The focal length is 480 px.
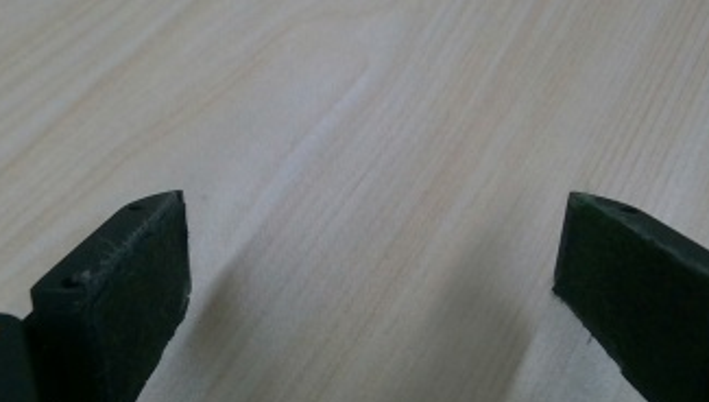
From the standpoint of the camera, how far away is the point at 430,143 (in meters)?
0.131

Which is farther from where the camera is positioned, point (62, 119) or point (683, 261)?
point (62, 119)

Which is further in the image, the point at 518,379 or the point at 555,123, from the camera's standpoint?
the point at 555,123

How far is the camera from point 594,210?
0.283 feet

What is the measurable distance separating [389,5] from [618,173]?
0.274ft

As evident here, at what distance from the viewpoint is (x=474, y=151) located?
0.428ft

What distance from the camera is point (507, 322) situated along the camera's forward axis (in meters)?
0.113

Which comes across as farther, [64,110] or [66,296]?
[64,110]

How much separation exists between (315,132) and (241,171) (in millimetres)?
23

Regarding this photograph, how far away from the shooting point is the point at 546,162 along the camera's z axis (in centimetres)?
13.0

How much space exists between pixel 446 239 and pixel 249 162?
0.180ft

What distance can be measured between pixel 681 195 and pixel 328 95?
0.099 meters

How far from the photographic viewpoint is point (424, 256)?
0.388ft

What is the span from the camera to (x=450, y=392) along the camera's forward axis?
107 mm

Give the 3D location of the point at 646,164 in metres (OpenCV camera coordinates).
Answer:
(0.079, -0.010, 0.132)

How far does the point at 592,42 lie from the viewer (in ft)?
0.485

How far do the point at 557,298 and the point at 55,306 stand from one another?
104 mm

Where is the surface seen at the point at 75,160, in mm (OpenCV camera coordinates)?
(-75, -11, 123)

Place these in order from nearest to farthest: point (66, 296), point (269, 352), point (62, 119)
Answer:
1. point (66, 296)
2. point (269, 352)
3. point (62, 119)

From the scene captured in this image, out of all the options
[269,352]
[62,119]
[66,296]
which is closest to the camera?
[66,296]

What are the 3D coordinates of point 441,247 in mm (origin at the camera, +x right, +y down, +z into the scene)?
(22, 12, 120)

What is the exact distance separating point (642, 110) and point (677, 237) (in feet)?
0.254

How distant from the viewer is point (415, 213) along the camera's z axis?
123mm
